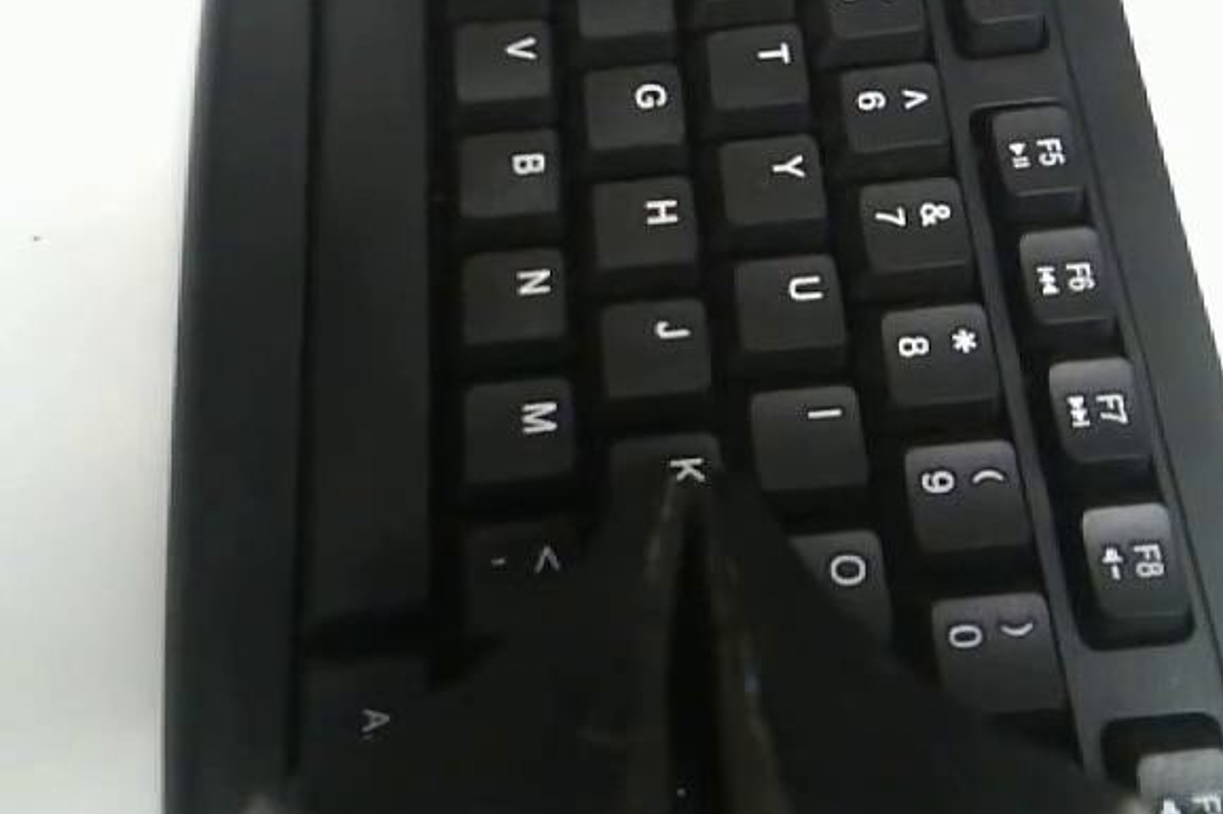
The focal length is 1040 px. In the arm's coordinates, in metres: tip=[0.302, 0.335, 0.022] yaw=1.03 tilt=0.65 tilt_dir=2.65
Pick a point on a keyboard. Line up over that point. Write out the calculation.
Keyboard: at (703, 161)
Spot straight below the gripper: (688, 607)
Error right in the picture ≈ 0.002 m
Error up in the picture ≈ 0.063 m
Picture right, in the arm's axes = (cos(yaw), sin(yaw)) = (cos(1.03), sin(1.03)) = (0.515, 0.857)
Picture up, in the arm's axes = (-sin(yaw), cos(yaw)) = (-0.857, 0.515)
Move = error right × picture right + error up × picture up = 0.002 × (0.515, 0.857) + 0.063 × (-0.857, 0.515) = (-0.053, 0.034) m
Goal = tip + move = (0.302, 0.335) + (-0.053, 0.034) = (0.249, 0.369) m
Distance to move = √((-0.053)² + 0.034²) = 0.063 m
Lined up before moving (within 0.02 m)? 0.063 ≥ 0.02, so no
